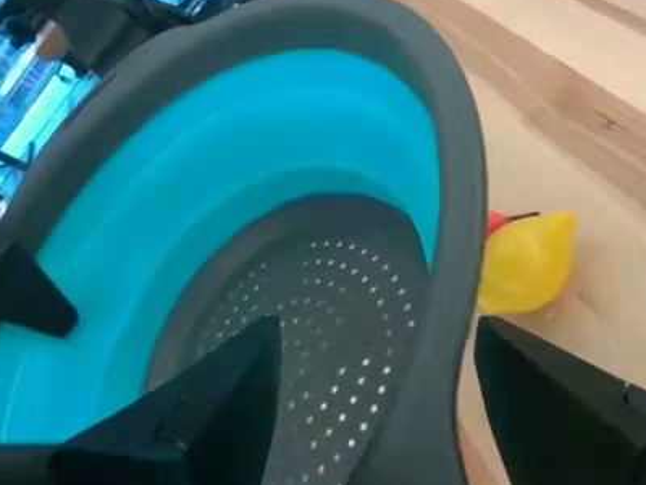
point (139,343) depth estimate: 214mm
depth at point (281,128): 193mm
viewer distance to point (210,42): 191mm
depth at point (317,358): 167mm
